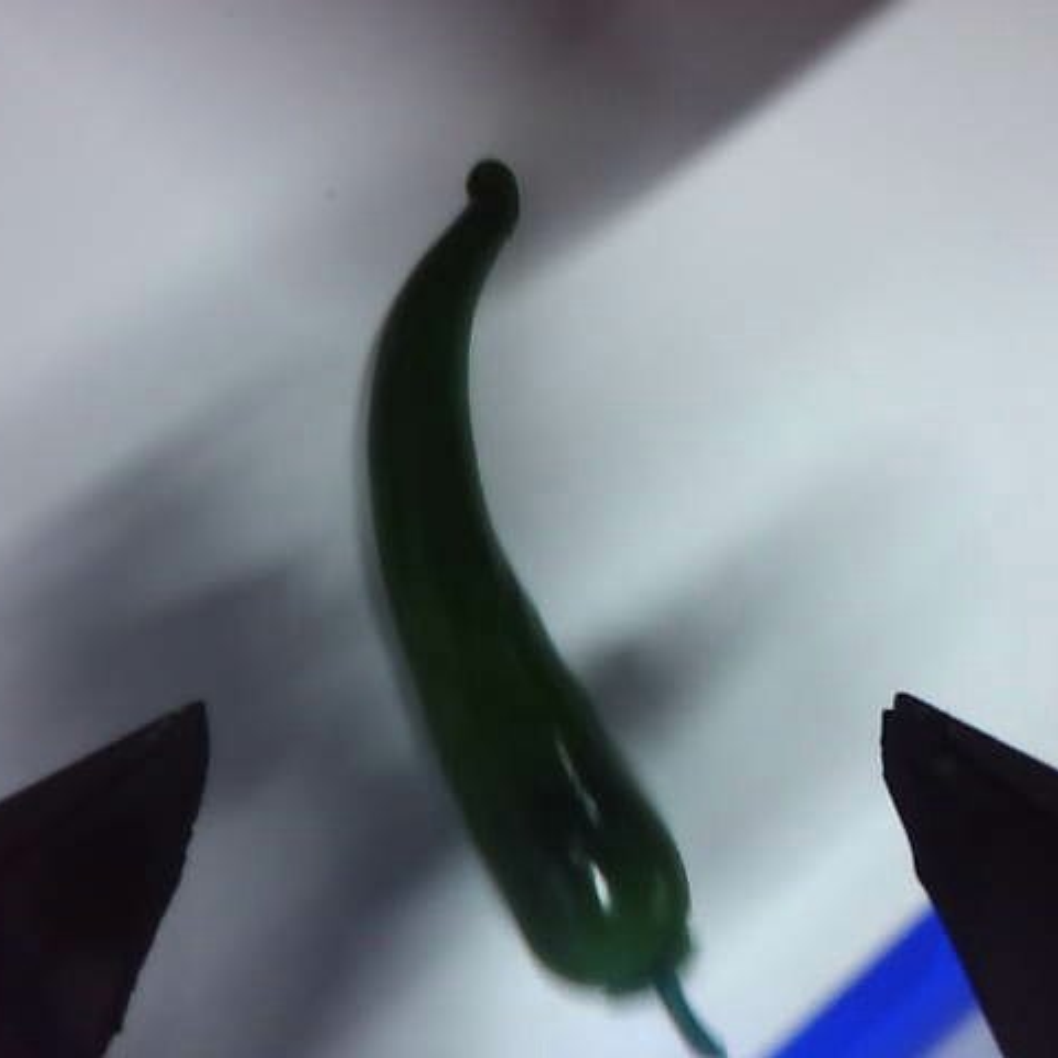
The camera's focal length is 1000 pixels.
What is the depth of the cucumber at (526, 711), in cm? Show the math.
Physical size ≈ 14.6 cm
Endpoints: (417, 263), (594, 989)
Apparent size = √((594 − 417)² + (989 − 263)²) = 747 px
Depth = focal length × physical size / apparent size = 1000 × 14.6 / 747 = 19.5 cm
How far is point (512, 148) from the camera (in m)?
0.231
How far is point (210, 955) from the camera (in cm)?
20.4
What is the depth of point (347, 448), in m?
0.217
